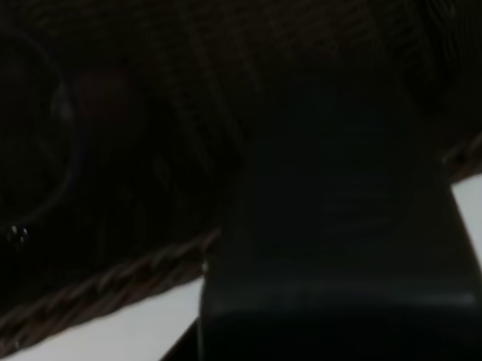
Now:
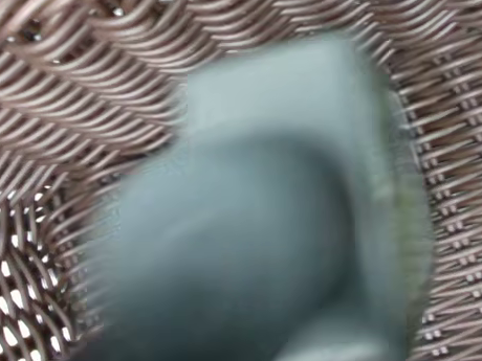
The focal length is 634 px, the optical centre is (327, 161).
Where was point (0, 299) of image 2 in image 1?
out of view
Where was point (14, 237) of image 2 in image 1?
out of view
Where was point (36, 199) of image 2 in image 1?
out of view
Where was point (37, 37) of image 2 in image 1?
out of view
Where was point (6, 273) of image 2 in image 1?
out of view
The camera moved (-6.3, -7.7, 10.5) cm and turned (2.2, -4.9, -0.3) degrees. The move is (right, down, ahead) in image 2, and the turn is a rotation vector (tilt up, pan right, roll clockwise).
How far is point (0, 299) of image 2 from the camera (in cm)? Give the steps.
In image 1: out of view, so can't triangulate
Depth ≈ 21.9 cm
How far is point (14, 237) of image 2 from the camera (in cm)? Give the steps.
In image 1: out of view, so can't triangulate
Depth ≈ 23.2 cm
